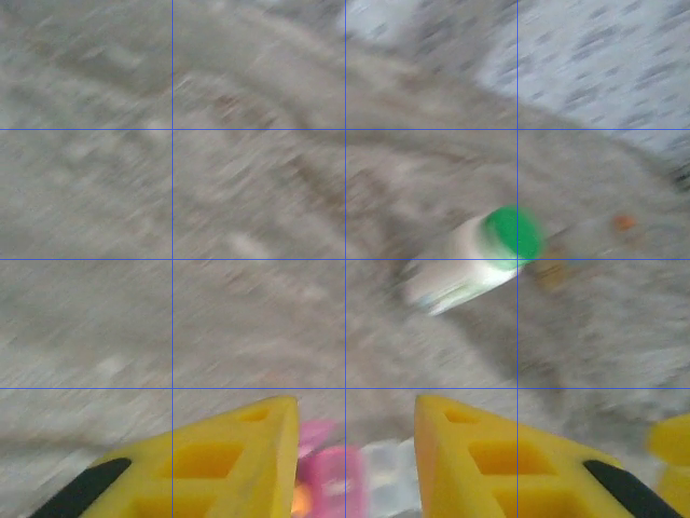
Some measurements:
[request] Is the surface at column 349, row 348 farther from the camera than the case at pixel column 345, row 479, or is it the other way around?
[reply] surface at column 349, row 348
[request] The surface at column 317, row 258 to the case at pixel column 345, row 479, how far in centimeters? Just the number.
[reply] 15.3
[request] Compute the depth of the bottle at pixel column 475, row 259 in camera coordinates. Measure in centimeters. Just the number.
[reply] 27.6
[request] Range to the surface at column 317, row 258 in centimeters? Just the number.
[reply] 32.5
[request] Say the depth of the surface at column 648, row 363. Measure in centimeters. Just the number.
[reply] 44.8
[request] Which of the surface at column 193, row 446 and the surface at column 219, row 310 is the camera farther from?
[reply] surface at column 219, row 310
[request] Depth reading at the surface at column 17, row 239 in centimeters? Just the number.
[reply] 24.3
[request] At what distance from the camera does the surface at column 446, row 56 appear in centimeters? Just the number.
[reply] 48.7
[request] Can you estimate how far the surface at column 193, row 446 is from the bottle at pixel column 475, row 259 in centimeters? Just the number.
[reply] 23.4
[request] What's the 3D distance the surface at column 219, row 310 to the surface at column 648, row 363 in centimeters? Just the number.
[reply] 44.6
